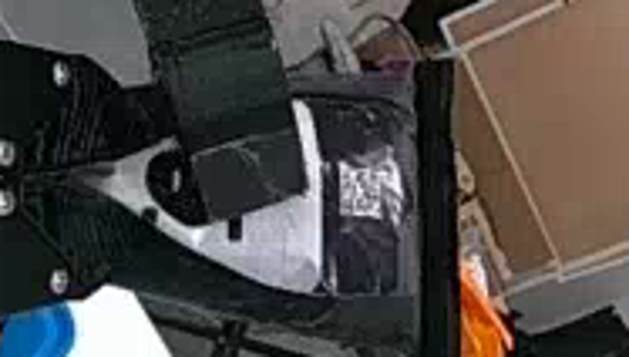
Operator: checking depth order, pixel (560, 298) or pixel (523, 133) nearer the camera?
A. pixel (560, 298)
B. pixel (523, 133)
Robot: B.
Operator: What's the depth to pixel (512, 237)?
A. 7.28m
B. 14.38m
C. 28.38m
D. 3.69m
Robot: D.
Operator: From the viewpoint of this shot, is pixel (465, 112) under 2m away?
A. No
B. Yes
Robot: A.
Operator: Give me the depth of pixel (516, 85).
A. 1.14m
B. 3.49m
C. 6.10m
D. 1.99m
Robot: B.
